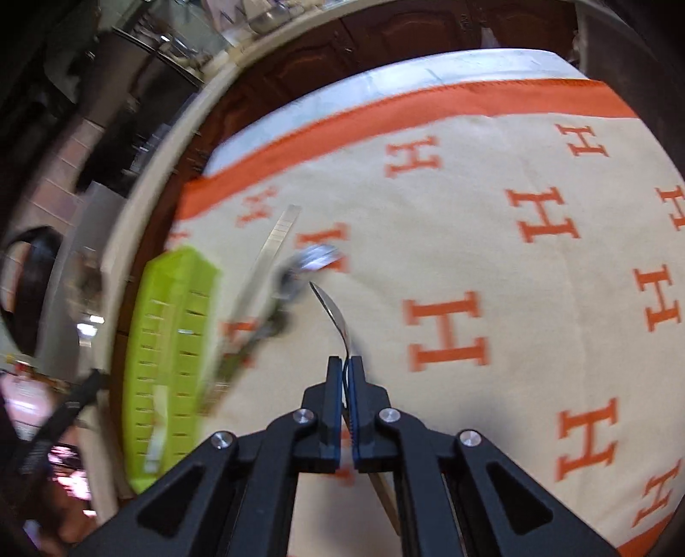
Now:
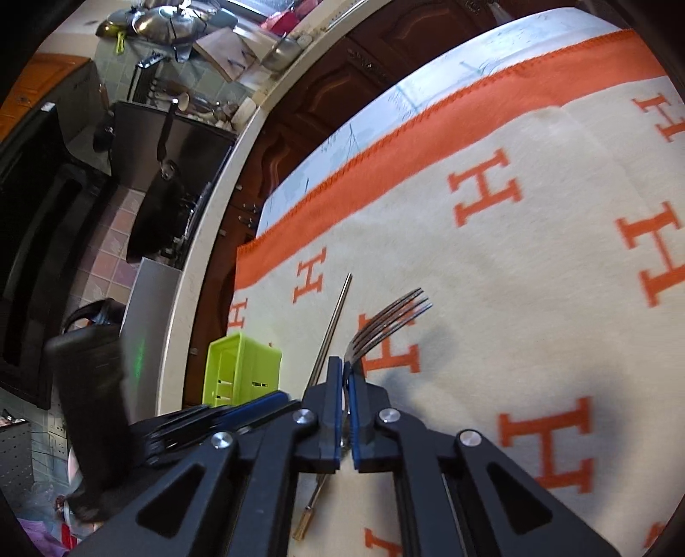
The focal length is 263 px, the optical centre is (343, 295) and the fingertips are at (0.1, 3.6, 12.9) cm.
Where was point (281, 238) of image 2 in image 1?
[232, 178]
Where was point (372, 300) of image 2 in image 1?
[310, 223]
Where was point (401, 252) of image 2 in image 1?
[339, 191]
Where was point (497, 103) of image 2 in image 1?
[443, 105]
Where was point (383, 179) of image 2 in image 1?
[336, 141]
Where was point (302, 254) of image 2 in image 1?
[251, 190]
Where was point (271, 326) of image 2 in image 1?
[213, 249]
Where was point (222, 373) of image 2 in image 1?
[155, 292]
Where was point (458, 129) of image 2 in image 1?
[406, 116]
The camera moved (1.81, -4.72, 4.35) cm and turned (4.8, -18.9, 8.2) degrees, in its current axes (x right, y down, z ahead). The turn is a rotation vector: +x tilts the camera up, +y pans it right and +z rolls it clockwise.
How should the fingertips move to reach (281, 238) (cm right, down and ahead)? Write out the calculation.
Same point in image 1: (232, 178)
Lens distortion: too large to triangulate
Depth ≈ 33.0 cm
Right of the camera ≈ -8.2 cm
Down from the camera ≈ -7.3 cm
From the fingertips = (right, down, depth) - fingertips = (-8.2, -7.3, 33.0) - (0.1, 3.6, 12.9) = (-8.3, -10.9, 20.1) cm
Between the fingers? no
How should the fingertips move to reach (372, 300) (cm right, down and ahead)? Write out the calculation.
Same point in image 1: (310, 223)
Lens distortion: small
Without the rotation = (310, 223) rotated by (-4.8, 18.9, -8.2) degrees = (389, 245)
Parallax in y = 245 - 300 = -55 px
Pixels from centre = 245 - 295 = -50 px
Depth = (focal length · move down - pixels from centre · move ahead) / parallax = (263 · (-4.72) - (-50) · 4.35) / (-55) = (-1241.36 - (-217.5)) / (-55) = -1023.86 / (-55) = 18.6 cm
Right of the camera = (x - centre x) · depth / focal length = (372 - 343) · 18.6 / 263 = 2.1 cm
Down from the camera = (y - centre y) · depth / focal length = (300 - 295) · 18.6 / 263 = 0.4 cm
From the fingertips = (right, down, depth) - fingertips = (2.1, 0.4, 18.6) - (0.1, 3.6, 12.9) = (2.0, -3.2, 5.7) cm
Between the fingers? no
